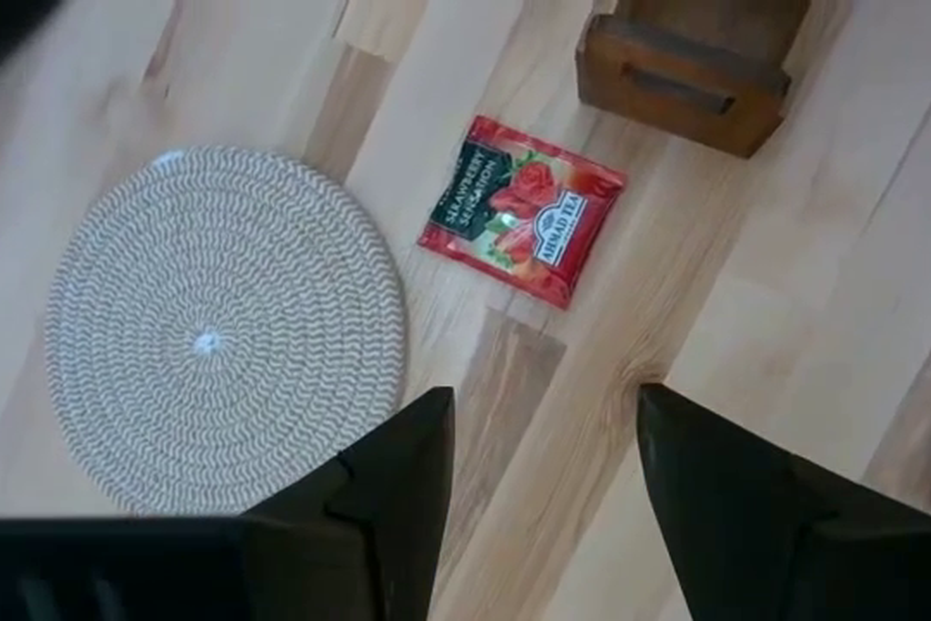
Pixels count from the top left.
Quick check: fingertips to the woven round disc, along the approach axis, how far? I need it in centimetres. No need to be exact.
about 16 cm
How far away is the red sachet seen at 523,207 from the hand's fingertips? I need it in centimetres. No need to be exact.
about 16 cm
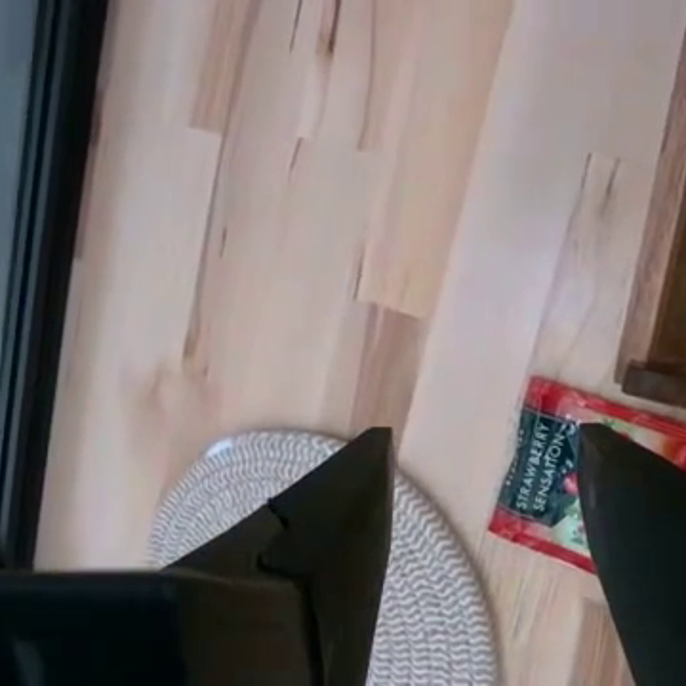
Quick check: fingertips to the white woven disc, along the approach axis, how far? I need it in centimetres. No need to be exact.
about 11 cm
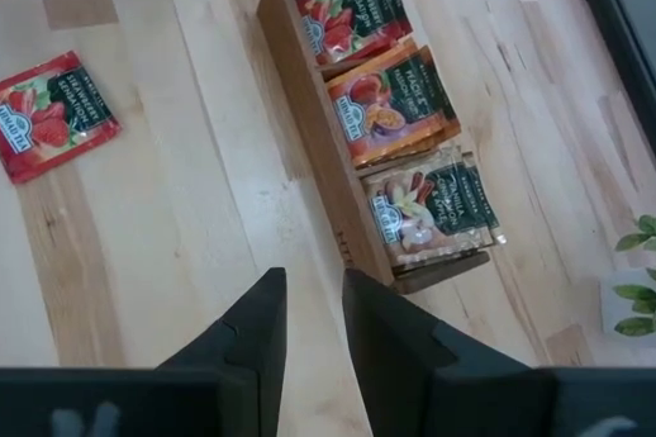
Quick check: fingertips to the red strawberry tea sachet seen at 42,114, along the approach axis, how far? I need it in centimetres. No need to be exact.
about 17 cm
